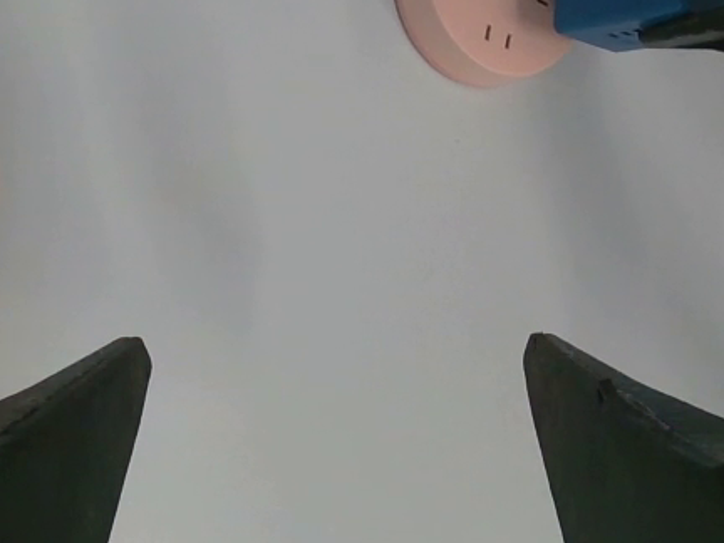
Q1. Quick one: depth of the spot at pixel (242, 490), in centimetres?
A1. Roughly 30.2 cm

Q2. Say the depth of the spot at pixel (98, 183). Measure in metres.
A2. Roughly 0.264 m

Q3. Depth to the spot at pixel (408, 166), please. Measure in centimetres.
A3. Roughly 33.2 cm

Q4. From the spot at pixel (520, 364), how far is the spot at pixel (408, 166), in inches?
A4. Roughly 5.2 in

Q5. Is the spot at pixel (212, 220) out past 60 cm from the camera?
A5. No

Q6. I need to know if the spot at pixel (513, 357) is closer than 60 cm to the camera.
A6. Yes

